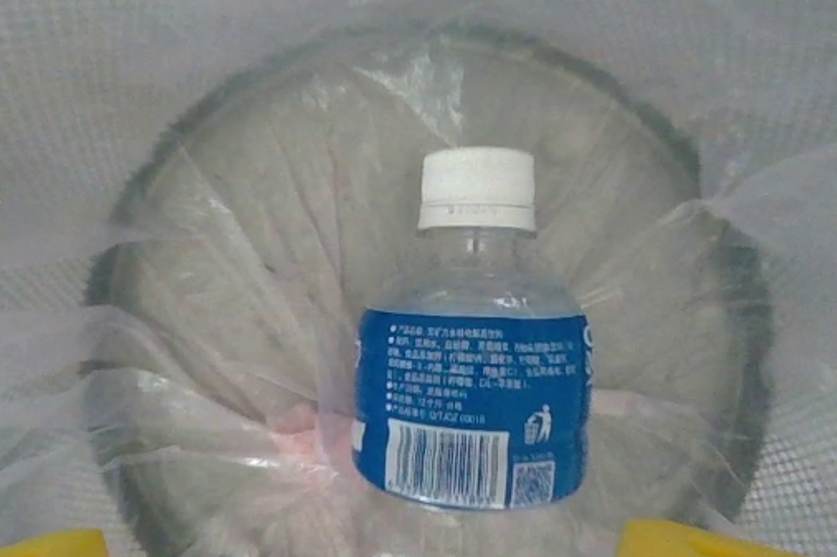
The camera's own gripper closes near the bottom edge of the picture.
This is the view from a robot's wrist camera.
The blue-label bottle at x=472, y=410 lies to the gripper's right.
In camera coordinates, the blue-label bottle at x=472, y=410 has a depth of 15.4 cm.
